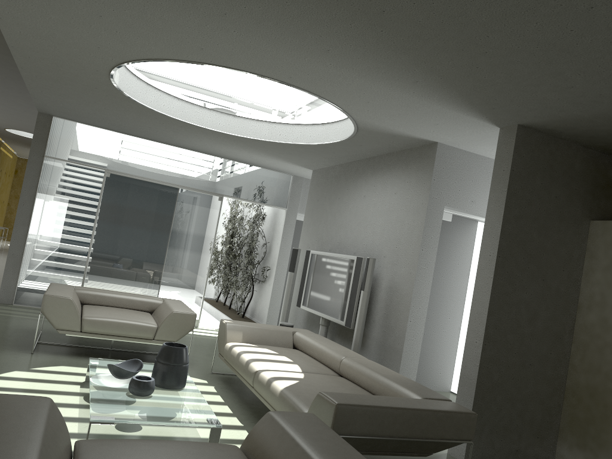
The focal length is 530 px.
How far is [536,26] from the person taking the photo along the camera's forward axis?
8.83ft

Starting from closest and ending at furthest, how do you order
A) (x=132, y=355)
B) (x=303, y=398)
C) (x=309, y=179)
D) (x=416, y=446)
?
(x=416, y=446) < (x=303, y=398) < (x=132, y=355) < (x=309, y=179)

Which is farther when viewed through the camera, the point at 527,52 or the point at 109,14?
the point at 109,14

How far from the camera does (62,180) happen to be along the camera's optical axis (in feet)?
24.8

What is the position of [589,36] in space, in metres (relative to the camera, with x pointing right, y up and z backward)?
(1.44, 0.98, -2.70)

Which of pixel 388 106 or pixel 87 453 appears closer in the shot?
pixel 87 453

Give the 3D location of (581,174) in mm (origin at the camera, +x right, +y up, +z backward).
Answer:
(2354, 467, -4524)

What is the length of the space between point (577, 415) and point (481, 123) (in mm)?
2518

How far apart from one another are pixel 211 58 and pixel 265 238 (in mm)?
5428

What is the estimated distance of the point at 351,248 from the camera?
21.2 feet

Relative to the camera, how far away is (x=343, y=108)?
468 cm

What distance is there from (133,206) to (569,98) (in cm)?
616

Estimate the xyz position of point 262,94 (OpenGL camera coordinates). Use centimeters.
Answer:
(-47, 143, -564)

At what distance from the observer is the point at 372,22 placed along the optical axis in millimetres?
2969

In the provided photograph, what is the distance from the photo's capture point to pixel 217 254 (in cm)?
1036

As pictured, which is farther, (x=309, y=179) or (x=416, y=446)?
(x=309, y=179)

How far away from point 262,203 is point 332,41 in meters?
5.44

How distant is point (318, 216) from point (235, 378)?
2.85m

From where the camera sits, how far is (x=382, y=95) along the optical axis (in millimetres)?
4160

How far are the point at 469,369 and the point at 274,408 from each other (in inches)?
63.6

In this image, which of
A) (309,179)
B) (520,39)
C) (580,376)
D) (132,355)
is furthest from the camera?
(309,179)

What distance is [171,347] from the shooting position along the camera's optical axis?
156 inches

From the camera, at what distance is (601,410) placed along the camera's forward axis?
4.15m
